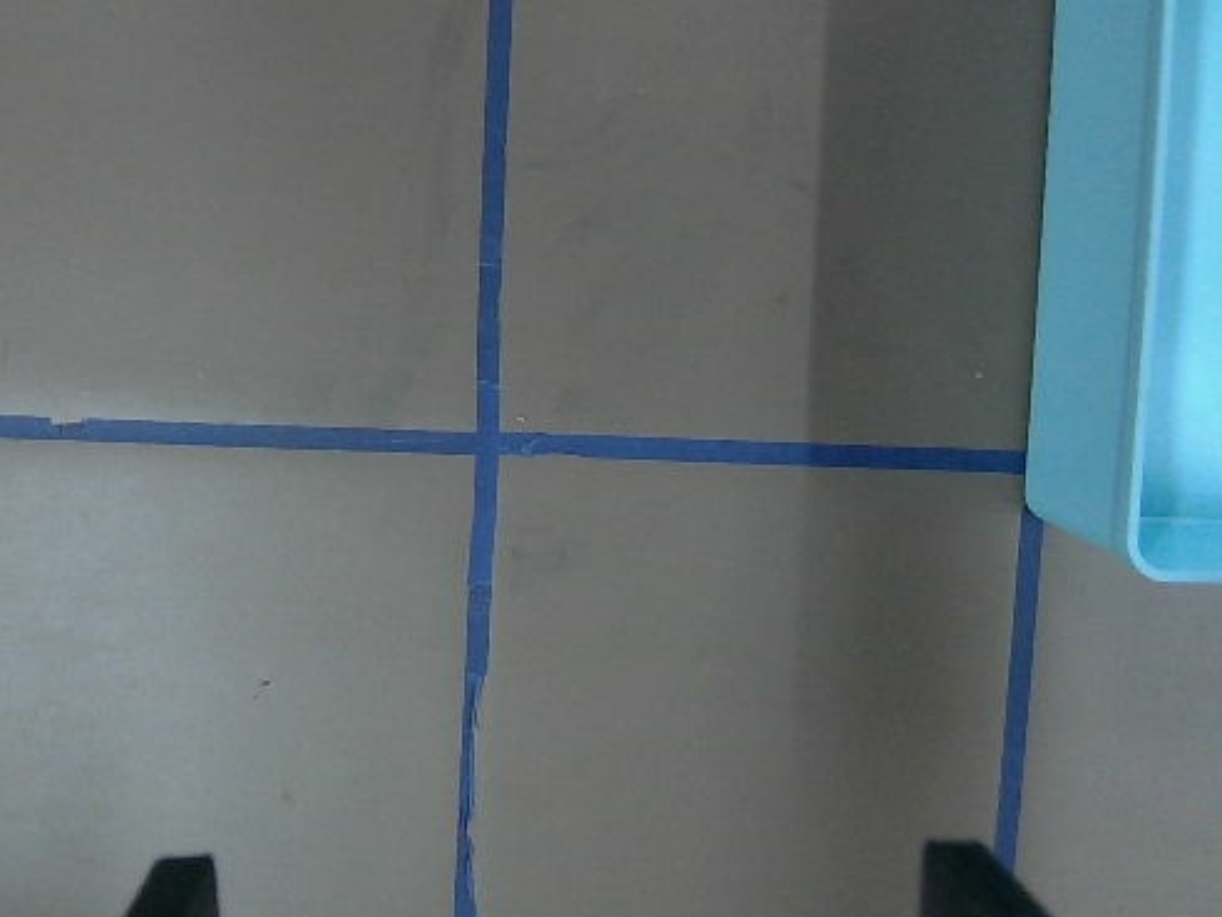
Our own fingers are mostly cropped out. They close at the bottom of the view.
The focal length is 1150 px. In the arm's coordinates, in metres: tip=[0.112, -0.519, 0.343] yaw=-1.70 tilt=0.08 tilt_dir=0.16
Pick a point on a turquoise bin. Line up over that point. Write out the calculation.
Turquoise bin: pixel (1153, 239)
Spot straight below the gripper: (526, 576)
Gap right in the picture ≈ 0.217 m
Gap up in the picture ≈ 0.127 m
Picture right, in the arm's axes = (cos(yaw), sin(yaw)) = (cos(-1.70), sin(-1.70)) = (-0.129, -0.992)
Picture up, in the arm's axes = (-sin(yaw), cos(yaw)) = (0.992, -0.129)
Move = gap right * picture right + gap up * picture up = 0.217 * (-0.129, -0.992) + 0.127 * (0.992, -0.129) = (0.098, -0.232) m
New position = tip + move = (0.112, -0.519) + (0.098, -0.232) = (0.210, -0.751) m
Length of the move = sqrt(0.098^2 + (-0.232)^2) = 0.252 m
Already lined up (within 0.02 m)? 0.252 >= 0.02, so no
